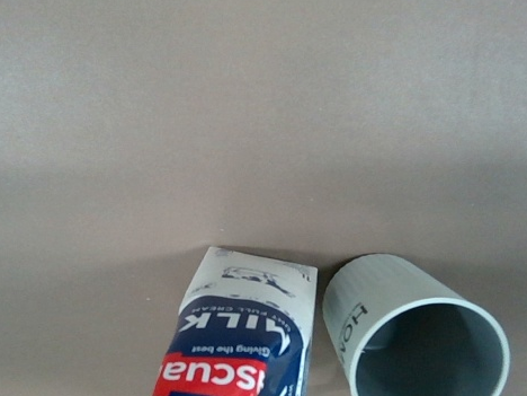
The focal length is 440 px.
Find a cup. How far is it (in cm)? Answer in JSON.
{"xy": [423, 354], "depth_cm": 28.4}
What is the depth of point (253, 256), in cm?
27.6
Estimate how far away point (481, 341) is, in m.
0.233
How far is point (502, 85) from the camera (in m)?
0.272
